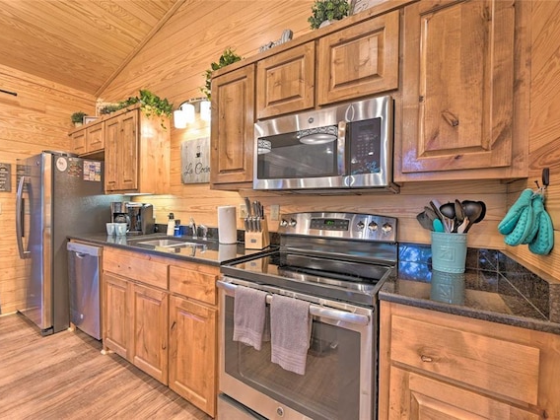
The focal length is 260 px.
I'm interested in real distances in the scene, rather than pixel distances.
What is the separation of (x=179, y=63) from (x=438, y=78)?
247cm

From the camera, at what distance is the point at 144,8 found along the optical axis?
263cm

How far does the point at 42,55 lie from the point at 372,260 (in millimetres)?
3891

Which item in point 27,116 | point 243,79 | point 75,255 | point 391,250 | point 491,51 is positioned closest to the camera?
point 491,51

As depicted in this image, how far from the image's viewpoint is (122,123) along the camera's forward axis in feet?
8.34

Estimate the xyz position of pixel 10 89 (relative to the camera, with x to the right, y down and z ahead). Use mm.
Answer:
(-2975, -1330, 2800)

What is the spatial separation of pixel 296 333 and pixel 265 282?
0.26 meters

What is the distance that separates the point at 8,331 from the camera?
2463mm

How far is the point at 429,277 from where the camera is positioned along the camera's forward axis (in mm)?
1165

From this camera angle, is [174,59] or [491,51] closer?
[491,51]

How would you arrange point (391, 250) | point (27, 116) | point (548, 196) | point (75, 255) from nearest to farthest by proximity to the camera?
point (548, 196) < point (391, 250) < point (75, 255) < point (27, 116)

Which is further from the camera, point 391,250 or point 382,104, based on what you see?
point 391,250

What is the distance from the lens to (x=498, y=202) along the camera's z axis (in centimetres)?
129

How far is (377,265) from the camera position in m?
1.44

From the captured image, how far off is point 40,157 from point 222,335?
245cm

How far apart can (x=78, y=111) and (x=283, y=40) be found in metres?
3.19

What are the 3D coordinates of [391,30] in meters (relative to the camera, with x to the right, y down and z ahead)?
(0.51, -0.82, 1.20)

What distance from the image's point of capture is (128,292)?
1.89m

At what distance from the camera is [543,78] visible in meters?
0.88

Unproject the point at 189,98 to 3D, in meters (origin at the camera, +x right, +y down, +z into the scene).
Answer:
(-0.90, -1.12, 2.57)

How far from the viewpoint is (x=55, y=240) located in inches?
94.9

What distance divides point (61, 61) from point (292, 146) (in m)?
3.20

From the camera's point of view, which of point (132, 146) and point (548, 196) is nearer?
point (548, 196)
